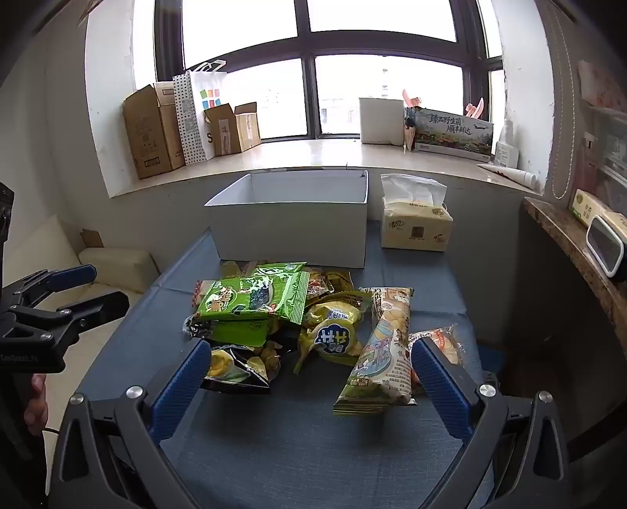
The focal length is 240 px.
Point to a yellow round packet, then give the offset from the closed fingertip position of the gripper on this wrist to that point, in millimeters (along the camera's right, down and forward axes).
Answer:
(336, 337), offset (28, 32, 112)

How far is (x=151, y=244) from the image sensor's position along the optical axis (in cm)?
79.3

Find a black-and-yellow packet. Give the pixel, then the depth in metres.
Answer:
(235, 366), 0.216 metres

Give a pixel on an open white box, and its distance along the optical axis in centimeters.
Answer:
(290, 219), 38.4 centimeters

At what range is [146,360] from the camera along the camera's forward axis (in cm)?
28.3

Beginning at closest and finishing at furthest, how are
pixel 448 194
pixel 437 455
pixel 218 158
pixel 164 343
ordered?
pixel 437 455
pixel 164 343
pixel 448 194
pixel 218 158

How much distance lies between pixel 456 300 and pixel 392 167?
323 mm

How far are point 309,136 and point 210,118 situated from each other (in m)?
0.445

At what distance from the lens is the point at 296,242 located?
1.339ft

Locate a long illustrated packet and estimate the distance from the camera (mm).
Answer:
(381, 349), 217 mm

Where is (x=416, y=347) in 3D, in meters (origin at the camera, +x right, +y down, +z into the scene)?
(0.051, 0.036, 0.101)

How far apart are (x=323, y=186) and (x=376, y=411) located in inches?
18.77

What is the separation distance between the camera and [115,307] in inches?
4.64

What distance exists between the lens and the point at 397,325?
23.6 centimetres

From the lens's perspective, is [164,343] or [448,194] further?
[448,194]

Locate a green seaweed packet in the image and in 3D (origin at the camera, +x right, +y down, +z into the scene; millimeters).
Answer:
(255, 300), at (-61, 33, 269)

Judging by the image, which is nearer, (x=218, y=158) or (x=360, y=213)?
(x=360, y=213)

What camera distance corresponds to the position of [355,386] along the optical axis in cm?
19.9

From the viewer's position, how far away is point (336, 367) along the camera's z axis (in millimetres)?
269

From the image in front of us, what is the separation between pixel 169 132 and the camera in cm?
70.8

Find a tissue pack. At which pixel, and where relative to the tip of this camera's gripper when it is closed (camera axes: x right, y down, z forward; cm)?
(417, 225), offset (19.9, -12.0, 27.9)

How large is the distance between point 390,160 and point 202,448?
2.219 ft

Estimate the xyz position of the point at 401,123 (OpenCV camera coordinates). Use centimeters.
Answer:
(33.0, -52.3, 69.3)
